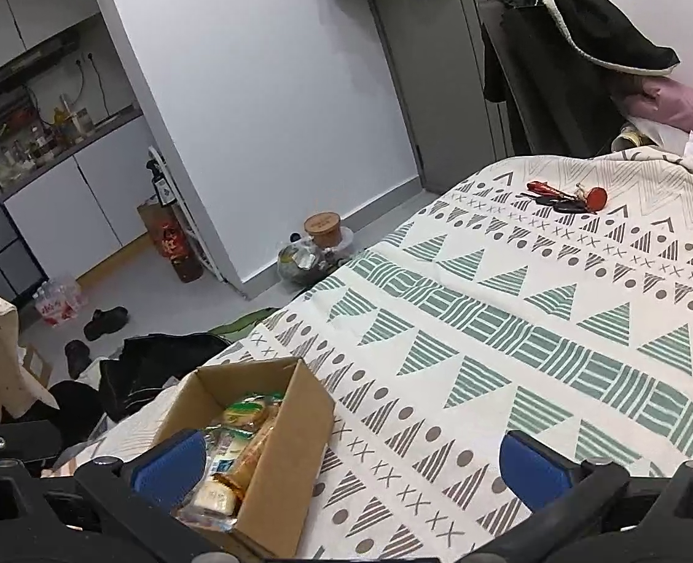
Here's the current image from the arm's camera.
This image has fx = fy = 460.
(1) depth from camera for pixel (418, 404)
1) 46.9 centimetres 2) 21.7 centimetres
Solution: 1)
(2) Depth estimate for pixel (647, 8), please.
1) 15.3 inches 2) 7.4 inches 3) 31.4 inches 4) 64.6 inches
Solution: 3)
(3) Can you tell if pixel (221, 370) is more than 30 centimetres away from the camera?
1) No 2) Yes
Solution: 2)
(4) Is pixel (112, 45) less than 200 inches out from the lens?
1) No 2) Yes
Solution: 2)
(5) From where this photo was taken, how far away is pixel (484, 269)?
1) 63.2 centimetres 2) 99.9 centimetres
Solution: 1)
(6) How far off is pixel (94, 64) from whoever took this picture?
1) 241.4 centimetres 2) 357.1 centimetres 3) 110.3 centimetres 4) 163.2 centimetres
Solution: 1)
